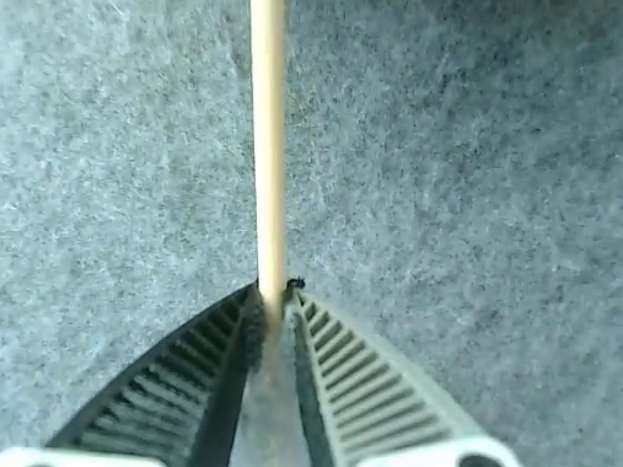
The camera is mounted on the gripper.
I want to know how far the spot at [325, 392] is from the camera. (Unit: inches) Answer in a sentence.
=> From the viewpoint of this photo, the spot at [325, 392] is 3.8 in away.
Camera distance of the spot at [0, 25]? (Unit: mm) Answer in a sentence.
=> The camera sees the spot at [0, 25] at a depth of 189 mm.
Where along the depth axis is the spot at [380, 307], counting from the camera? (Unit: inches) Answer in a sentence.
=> The spot at [380, 307] sits 6.6 in from the camera.
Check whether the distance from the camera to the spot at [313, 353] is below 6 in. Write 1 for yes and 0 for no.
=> 1
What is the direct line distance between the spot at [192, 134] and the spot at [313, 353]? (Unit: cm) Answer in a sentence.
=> The spot at [313, 353] lies at a distance from the spot at [192, 134] of about 9.7 cm.
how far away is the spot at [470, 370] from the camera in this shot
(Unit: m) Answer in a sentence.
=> The spot at [470, 370] lies at roughly 0.164 m from the camera.
